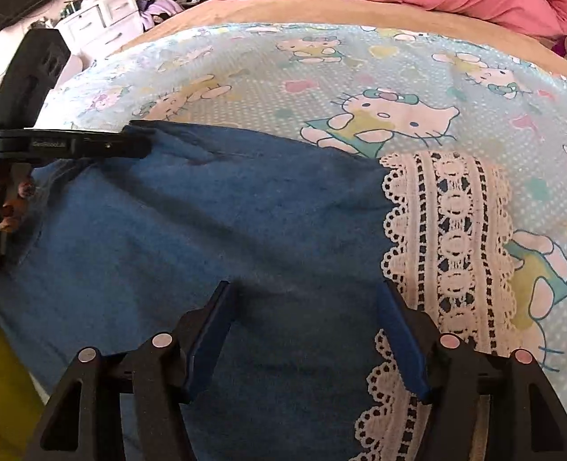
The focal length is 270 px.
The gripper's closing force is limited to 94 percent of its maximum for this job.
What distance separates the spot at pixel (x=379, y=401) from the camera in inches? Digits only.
3.4
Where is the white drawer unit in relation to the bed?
The white drawer unit is beyond the far edge of the bed, at the upper left of the view.
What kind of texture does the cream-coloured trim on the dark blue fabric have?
Openwork lace with scalloped edges
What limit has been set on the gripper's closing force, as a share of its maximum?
The closing force is limited to 94 percent of its maximum.
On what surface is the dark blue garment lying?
A bed with a printed sheet
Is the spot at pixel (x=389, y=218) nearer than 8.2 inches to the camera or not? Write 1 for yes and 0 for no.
1
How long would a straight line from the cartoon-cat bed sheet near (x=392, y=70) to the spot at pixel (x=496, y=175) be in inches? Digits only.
7.2
